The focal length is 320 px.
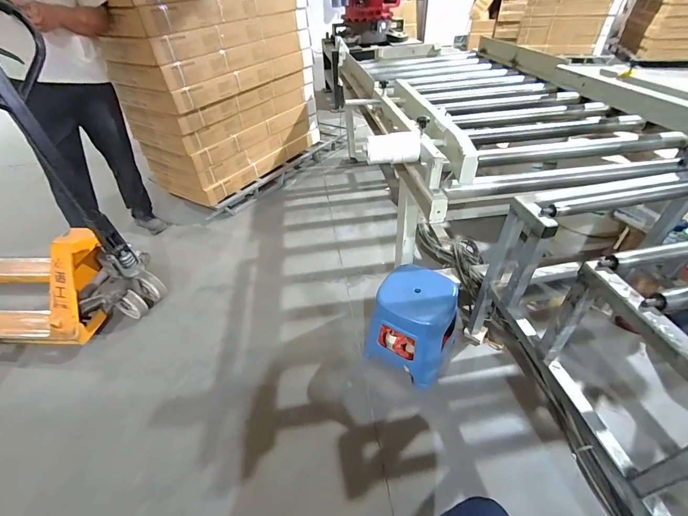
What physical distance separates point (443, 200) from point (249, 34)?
1834 millimetres

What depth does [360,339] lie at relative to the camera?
140.0cm

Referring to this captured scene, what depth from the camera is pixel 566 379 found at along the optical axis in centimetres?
86.9

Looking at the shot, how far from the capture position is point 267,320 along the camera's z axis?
148.8cm

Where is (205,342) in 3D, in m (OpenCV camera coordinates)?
(-0.619, 0.375, 1.429)

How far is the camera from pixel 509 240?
3.282 feet

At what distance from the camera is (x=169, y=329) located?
148.9 centimetres

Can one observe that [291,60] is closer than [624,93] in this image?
No

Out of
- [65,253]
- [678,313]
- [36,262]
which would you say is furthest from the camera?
[36,262]

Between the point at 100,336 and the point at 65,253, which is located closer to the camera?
the point at 65,253

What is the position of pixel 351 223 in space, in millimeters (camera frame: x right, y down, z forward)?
(44, -216, 1988)

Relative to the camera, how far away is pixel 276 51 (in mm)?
2176

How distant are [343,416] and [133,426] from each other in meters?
0.761

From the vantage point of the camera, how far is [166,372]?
4.330 feet

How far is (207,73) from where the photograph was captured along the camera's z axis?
177.1 cm

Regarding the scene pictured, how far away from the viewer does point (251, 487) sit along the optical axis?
98.4 centimetres

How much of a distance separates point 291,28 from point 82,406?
2466 millimetres

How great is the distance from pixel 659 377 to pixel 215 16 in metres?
2.612

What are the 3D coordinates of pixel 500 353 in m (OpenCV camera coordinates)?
(0.622, 0.381, 1.276)

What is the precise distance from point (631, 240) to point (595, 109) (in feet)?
2.043

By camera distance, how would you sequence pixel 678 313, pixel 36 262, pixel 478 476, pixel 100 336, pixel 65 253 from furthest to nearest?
pixel 36 262 → pixel 100 336 → pixel 65 253 → pixel 678 313 → pixel 478 476

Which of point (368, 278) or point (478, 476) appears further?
point (368, 278)

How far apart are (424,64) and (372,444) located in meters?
2.624
